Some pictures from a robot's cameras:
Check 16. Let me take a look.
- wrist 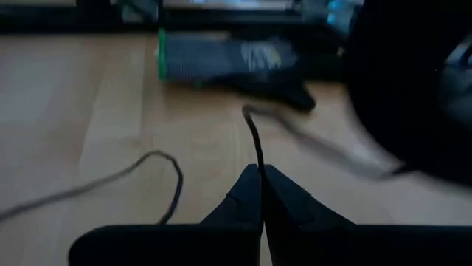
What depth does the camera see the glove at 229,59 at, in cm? It's roughly 27.1 centimeters from the lens.
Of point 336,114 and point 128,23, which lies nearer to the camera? Point 336,114 is the nearer one.
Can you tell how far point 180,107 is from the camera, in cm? About 23.9 centimeters from the camera.
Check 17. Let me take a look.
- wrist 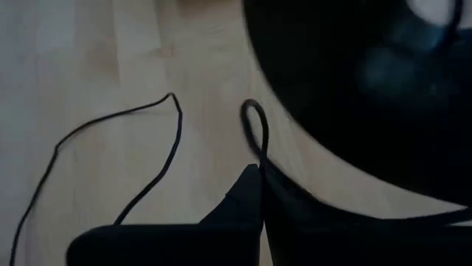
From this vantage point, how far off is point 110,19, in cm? Somewhere near 24.4 centimeters.
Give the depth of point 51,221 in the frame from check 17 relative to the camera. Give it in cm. Depth: 17.9 centimeters.
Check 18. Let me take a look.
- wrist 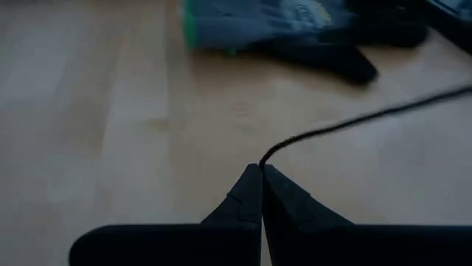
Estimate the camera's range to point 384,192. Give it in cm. Maybe 14.4 centimeters.
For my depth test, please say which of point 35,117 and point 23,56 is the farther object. Point 23,56 sits farther back.
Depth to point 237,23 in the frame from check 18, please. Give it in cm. It's about 20.7 centimeters away.
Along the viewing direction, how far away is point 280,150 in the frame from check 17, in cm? The depth is 17.8 centimeters.
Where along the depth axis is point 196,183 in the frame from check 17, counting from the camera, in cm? Point 196,183 in the frame from check 17 sits about 17.7 centimeters away.
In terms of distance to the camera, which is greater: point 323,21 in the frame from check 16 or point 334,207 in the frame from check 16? Point 323,21 in the frame from check 16 is the more distant one.
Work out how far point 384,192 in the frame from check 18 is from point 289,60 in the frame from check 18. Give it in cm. Roughly 13.3 centimeters.
